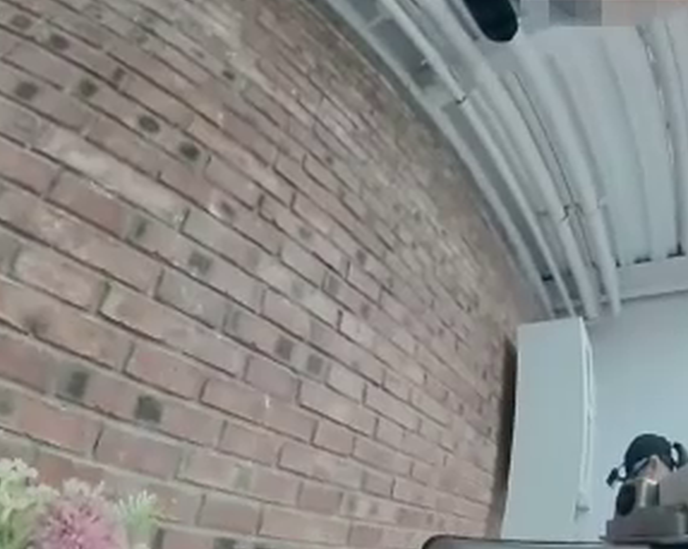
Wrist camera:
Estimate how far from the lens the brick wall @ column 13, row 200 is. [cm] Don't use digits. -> Thirty-six centimetres
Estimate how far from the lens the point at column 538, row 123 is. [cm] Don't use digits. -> One hundred sixty-four centimetres
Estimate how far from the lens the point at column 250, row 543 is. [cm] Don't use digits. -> Forty-seven centimetres
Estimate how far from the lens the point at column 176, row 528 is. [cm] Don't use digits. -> Thirty-nine centimetres
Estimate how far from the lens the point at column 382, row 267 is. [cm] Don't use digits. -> Ninety-eight centimetres
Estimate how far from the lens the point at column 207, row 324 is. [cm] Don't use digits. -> Fifty-three centimetres
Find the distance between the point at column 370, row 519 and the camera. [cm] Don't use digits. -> Seventy-one centimetres
